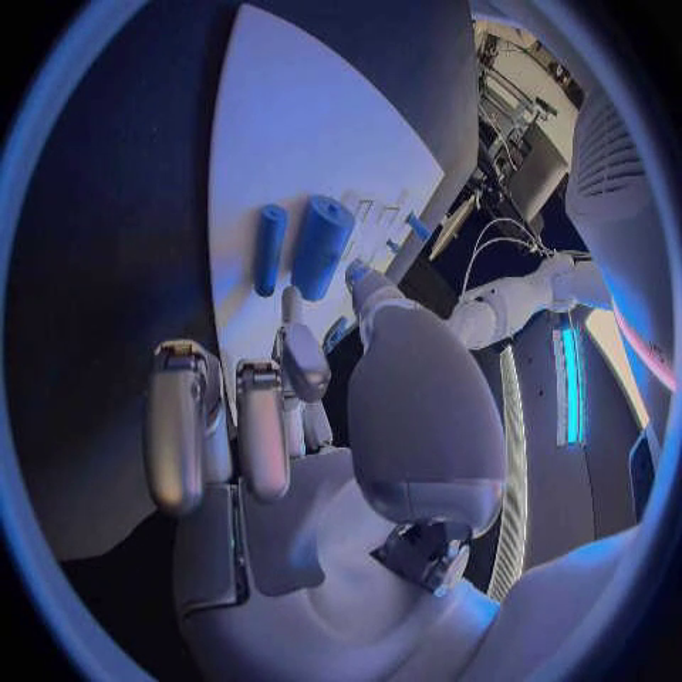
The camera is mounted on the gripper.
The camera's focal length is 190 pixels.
The range from the camera to the board at (306,128) is 76 mm.
As for the thick cylinder at (323,246) and the surface at (402,225), the farther away is the surface at (402,225).
The surface at (309,186) lies at roughly 107 mm from the camera.
A straight line from the surface at (189,252) to the board at (306,128) would be 80 mm long.
The distance between the lens and the thin blue cylinder at (272,249) is 100 mm.
